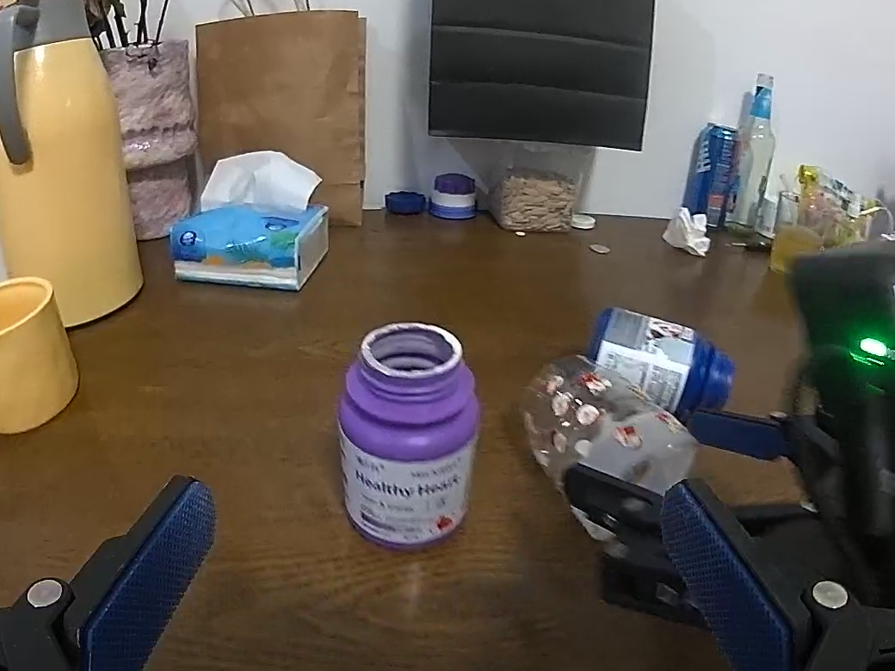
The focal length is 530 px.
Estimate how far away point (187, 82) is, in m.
0.524
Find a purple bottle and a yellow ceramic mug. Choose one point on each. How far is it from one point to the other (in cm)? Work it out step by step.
Purple bottle: at (408, 406), depth ~ 20.6 cm
Yellow ceramic mug: at (7, 344), depth ~ 25.1 cm
Offset across the image ~ 25.6 cm
Depth offset = 25.1 - 20.6 = 4.5 cm
Total distance = sqrt(offset across the image**2 + depth offset**2) = sqrt(25.6**2 + 4.5**2) = 26.0 cm
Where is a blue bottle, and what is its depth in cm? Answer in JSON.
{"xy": [666, 360], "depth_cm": 30.6}
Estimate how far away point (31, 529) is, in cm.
21.3
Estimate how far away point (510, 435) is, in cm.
32.1
